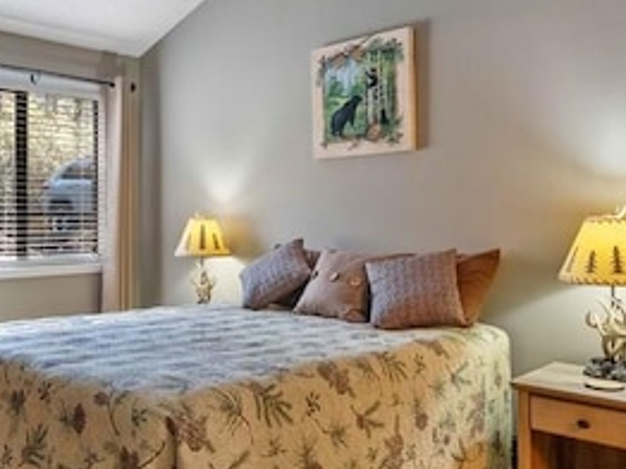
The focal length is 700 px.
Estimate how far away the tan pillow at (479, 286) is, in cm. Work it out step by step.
Edge pixels: (477, 253), (477, 322)
Real size ≈ 29.1 cm
Size in pixels = 322 - 253 = 69 px
Distance = focal length * real size / size in pixels = 700 * 29.1 / 69 = 295.2 cm
